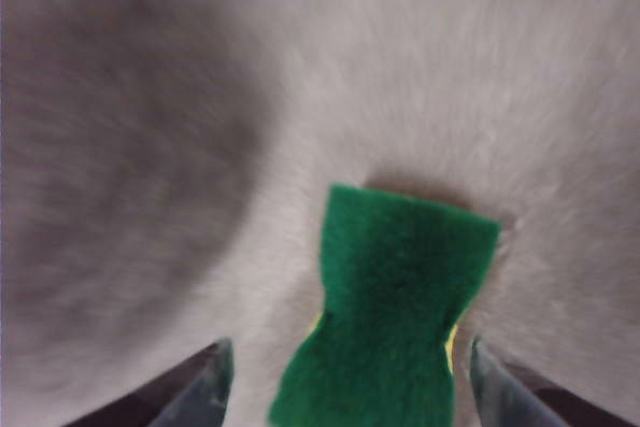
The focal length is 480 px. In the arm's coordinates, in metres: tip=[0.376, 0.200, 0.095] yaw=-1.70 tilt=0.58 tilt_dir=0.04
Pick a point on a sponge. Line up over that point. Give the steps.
Sponge: at (367, 393)
Going straight down, the gripper lands at: (365, 351)
Offset right in the picture: about 0.001 m
Offset up in the picture: about -0.016 m
Picture right, in the arm's axes = (cos(yaw), sin(yaw)) = (cos(-1.70), sin(-1.70)) = (-0.129, -0.992)
Picture up, in the arm's axes = (-sin(yaw), cos(yaw)) = (0.992, -0.129)
Move = offset right * picture right + offset up * picture up = 0.001 * (-0.129, -0.992) + (-0.016) * (0.992, -0.129) = (-0.016, 0.001) m
Goal = tip + move = (0.376, 0.200) + (-0.016, 0.001) = (0.360, 0.201) m
Distance to move = sqrt((-0.016)^2 + 0.001^2) = 0.016 m
Lined up already (within 0.02 m)? 0.016 < 0.02, so yes
